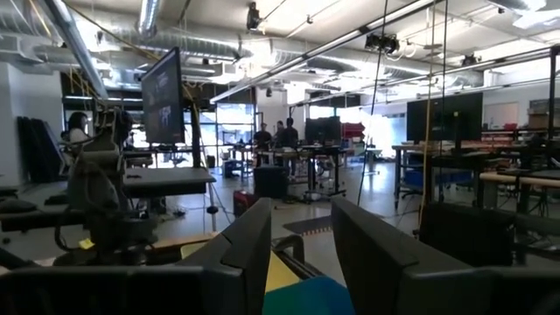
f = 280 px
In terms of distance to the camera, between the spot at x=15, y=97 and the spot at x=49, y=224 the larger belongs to the spot at x=15, y=97.
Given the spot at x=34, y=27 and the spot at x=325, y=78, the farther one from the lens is the spot at x=325, y=78.
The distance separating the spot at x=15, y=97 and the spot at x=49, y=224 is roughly 4.78 m.
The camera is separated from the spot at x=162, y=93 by 1.27 m.
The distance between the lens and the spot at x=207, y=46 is 4.30 m.
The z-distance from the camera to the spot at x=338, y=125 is 4.61 m.
